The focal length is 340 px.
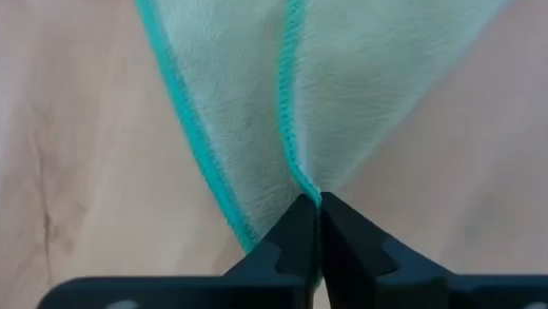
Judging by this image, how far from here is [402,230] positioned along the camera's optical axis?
0.119m

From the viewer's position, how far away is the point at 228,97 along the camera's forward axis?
121 mm

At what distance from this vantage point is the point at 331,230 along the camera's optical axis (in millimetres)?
84

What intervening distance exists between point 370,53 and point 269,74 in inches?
1.36

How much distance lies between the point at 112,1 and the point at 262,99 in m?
0.067

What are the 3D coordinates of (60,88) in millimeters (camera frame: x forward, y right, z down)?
(134, -83, -26)

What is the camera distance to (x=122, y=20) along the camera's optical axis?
12.5 centimetres

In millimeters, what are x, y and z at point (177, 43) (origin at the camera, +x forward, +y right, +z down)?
(121, -34, -39)

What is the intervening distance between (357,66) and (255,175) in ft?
0.169

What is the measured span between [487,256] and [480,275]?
9.8 cm

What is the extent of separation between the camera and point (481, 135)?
10.9cm

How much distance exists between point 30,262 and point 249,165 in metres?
0.110

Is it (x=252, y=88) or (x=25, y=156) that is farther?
(x=25, y=156)

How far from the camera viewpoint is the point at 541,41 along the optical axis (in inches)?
4.02

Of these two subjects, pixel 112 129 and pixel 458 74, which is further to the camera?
pixel 112 129

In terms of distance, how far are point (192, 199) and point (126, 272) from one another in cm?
4.4

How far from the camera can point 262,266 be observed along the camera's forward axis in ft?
0.204

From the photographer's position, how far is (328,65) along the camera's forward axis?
0.372 ft

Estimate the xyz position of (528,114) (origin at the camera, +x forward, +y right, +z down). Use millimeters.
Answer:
(106, 81, -13)

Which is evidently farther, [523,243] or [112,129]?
[112,129]

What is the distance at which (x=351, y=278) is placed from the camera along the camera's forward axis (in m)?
0.070
